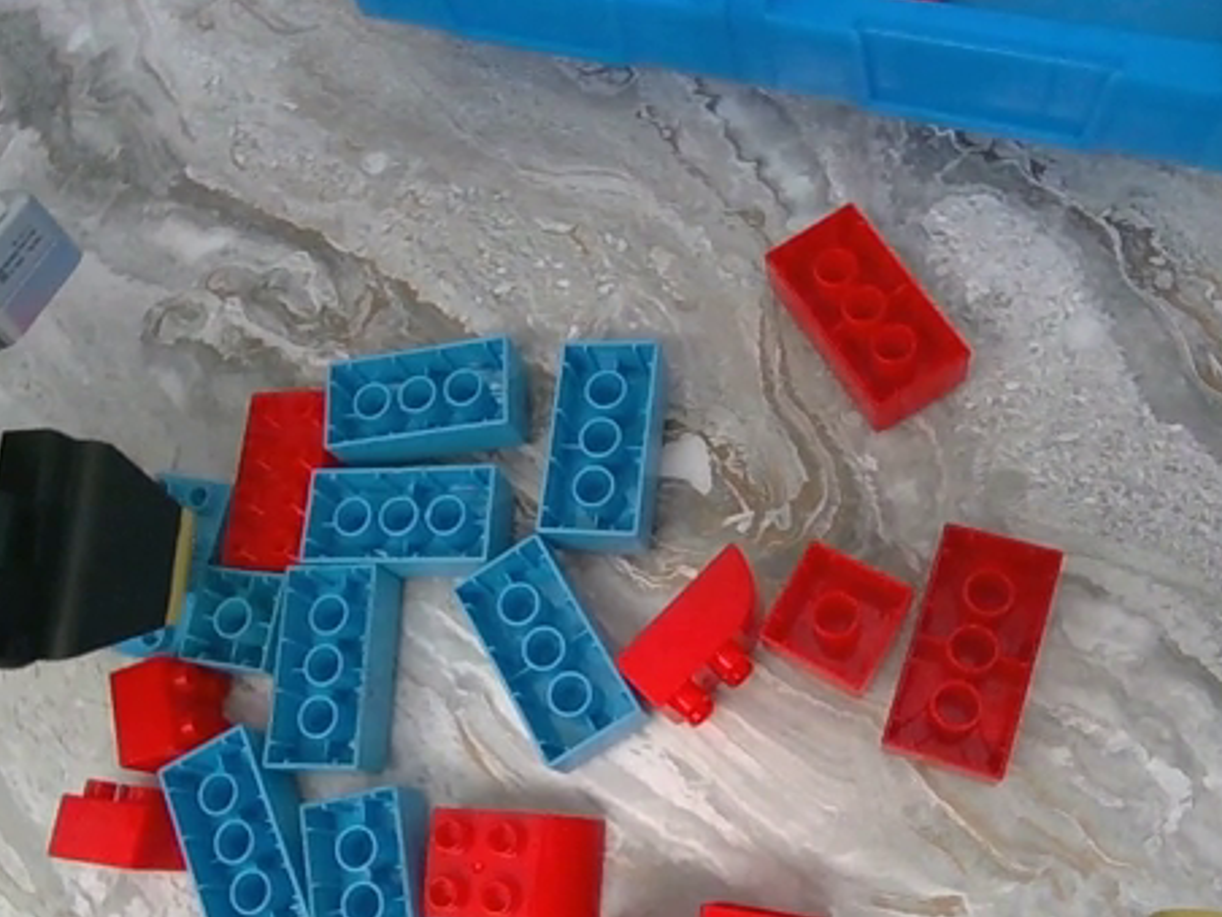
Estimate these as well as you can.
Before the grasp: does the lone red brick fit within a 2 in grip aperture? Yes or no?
yes
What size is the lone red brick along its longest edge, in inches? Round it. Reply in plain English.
The longest measurement of the lone red brick is around 3 in.
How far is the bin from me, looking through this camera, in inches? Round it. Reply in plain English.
Looking through the camera, the bin is about 11 in away.
